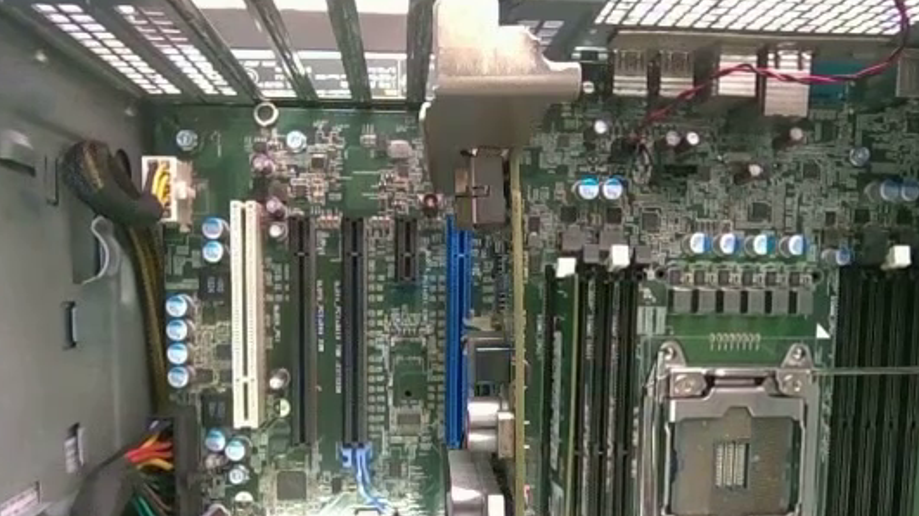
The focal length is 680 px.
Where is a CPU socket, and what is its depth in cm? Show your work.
Pixel: (729, 433)
Edge pixels: (639, 461), (815, 464)
Size in the image = sqrt((815 - 639)^2 + (464 - 461)^2) = 176 px
Physical size: about 7.7 cm
Depth = focal length * physical size / size in the image = 680 * 7.7 / 176 = 29.8 cm
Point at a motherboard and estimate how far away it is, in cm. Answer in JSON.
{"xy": [720, 260], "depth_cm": 27.7}
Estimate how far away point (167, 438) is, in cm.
24.7
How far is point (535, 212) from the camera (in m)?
0.272
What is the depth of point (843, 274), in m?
0.279
